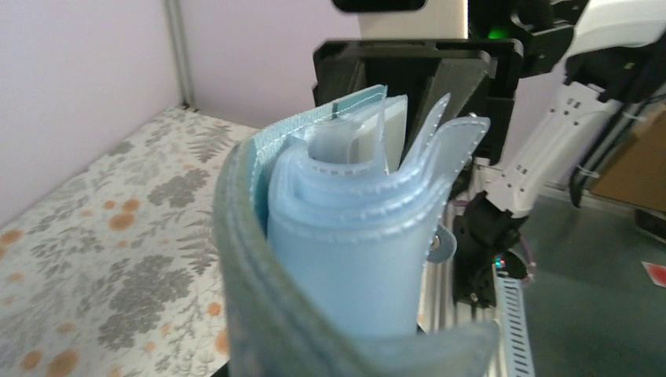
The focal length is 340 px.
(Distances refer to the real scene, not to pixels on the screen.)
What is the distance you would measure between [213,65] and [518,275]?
839 mm

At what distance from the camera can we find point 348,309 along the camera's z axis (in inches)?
2.58

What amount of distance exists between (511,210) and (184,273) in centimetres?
51.3

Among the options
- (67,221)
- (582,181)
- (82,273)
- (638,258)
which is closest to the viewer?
(82,273)

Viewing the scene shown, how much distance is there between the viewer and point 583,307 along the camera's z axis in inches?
22.82

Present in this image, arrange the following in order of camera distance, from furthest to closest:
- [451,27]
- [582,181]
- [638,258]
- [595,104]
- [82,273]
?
1. [582,181]
2. [638,258]
3. [82,273]
4. [595,104]
5. [451,27]

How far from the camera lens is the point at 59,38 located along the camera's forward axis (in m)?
0.570

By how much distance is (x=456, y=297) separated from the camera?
56.4cm

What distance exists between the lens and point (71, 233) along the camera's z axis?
56.8cm

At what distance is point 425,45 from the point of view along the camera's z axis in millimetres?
160

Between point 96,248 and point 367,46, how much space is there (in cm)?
58.3

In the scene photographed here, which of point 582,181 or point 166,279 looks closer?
point 166,279

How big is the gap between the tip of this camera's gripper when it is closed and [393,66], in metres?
0.109

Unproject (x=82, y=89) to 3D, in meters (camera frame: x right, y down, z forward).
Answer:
(-0.478, -0.186, 0.637)

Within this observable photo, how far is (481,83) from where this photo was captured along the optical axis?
0.140m

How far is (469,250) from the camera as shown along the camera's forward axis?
0.579 m

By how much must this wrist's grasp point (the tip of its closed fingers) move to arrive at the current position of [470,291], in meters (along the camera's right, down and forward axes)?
(0.225, 0.140, 0.470)

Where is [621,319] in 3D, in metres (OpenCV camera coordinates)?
(0.488, 0.223, 0.571)

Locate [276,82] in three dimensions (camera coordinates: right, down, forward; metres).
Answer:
(-0.144, -0.262, 0.850)

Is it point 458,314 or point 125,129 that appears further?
point 125,129

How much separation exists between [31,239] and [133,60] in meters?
0.411

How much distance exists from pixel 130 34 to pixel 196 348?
2.114 ft

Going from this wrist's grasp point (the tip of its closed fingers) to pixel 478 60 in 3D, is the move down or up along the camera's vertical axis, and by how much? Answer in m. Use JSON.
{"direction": "up", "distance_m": 0.089}

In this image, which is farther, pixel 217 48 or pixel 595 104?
pixel 217 48

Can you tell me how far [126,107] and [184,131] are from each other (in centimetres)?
13.0

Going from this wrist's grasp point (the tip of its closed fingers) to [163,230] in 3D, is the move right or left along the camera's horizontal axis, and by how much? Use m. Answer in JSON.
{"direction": "left", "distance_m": 0.303}

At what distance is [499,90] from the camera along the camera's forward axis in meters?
0.161
